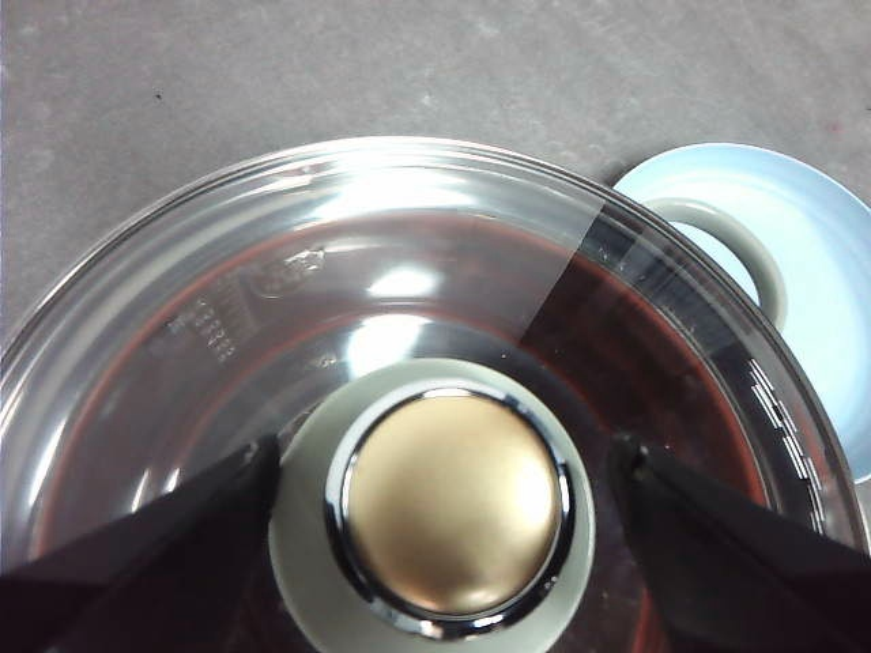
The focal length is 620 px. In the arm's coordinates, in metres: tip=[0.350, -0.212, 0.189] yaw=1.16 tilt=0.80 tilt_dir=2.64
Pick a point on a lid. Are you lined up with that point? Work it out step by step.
Lid: pixel (304, 271)
Spot straight below the gripper: (445, 452)
Gap right in the image: about -0.043 m
Gap up in the image: about 0.073 m
Image right, in the arm's axes = (cos(yaw), sin(yaw)) = (cos(1.16), sin(1.16)) = (0.399, 0.917)
Image up, in the arm's axes = (-sin(yaw), cos(yaw)) = (-0.917, 0.399)
Move = gap right * image right + gap up * image up = -0.043 * (0.399, 0.917) + 0.073 * (-0.917, 0.399) = (-0.084, -0.010) m
Target = tip + move = (0.350, -0.212) + (-0.084, -0.010) = (0.266, -0.222) m
Length of the move = sqrt((-0.084)^2 + (-0.010)^2) = 0.085 m
Lined up (within 0.02 m)? 0.085 >= 0.02, so no
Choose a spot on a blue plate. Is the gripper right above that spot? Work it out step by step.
Blue plate: pixel (776, 221)
Spot straight below the gripper: (445, 452)
Gap right in the image: about 0.221 m
Gap up in the image: about 0.189 m
Image right, in the arm's axes = (cos(yaw), sin(yaw)) = (cos(1.16), sin(1.16)) = (0.399, 0.917)
Image up, in the arm's axes = (-sin(yaw), cos(yaw)) = (-0.917, 0.399)
Move = gap right * image right + gap up * image up = 0.221 * (0.399, 0.917) + 0.189 * (-0.917, 0.399) = (-0.085, 0.278) m
Target = tip + move = (0.350, -0.212) + (-0.085, 0.278) = (0.265, 0.066) m
Length of the move = sqrt((-0.085)^2 + 0.278^2) = 0.291 m
Lined up (within 0.02 m)? 0.291 >= 0.02, so no
